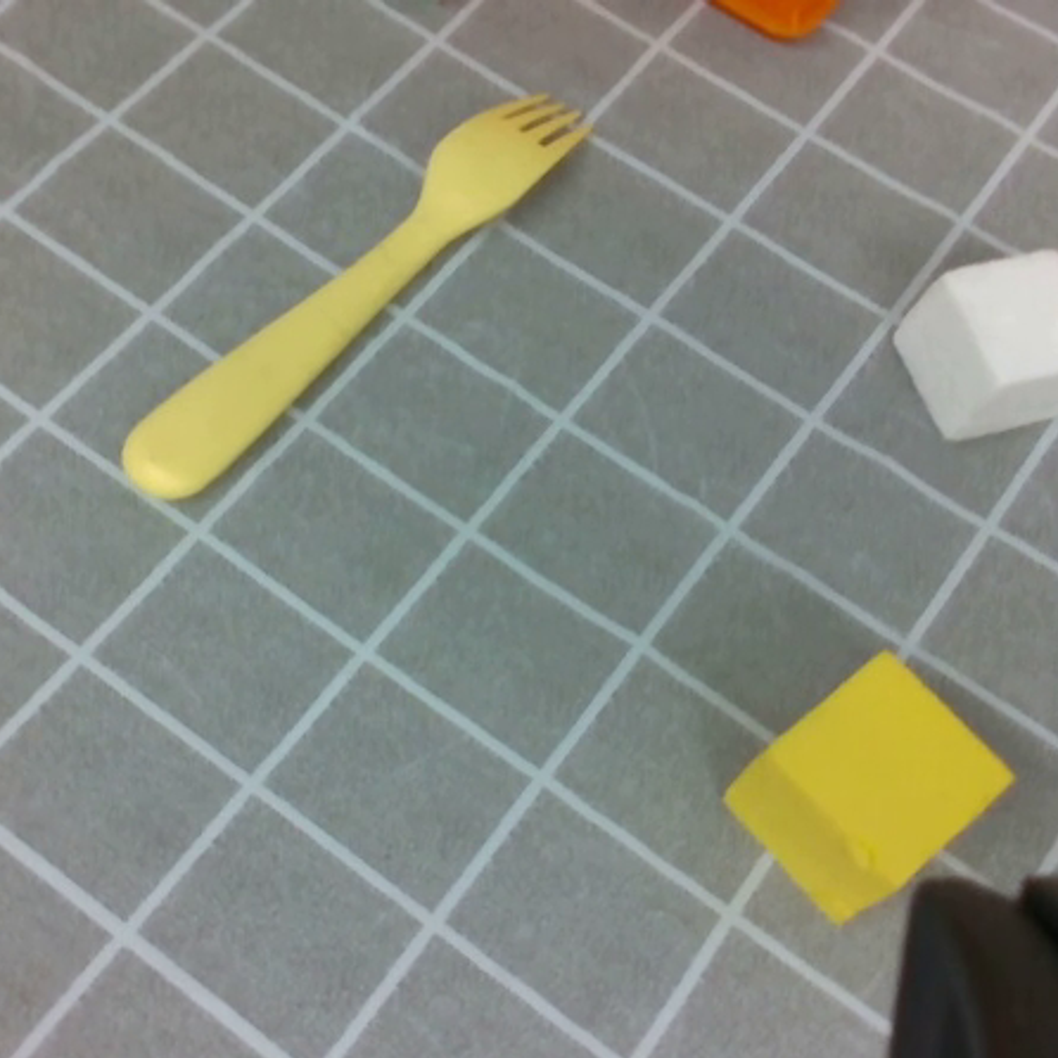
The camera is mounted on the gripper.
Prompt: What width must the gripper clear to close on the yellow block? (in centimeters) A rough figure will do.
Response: About 5 centimeters.

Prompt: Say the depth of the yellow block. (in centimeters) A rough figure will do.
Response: About 30 centimeters.

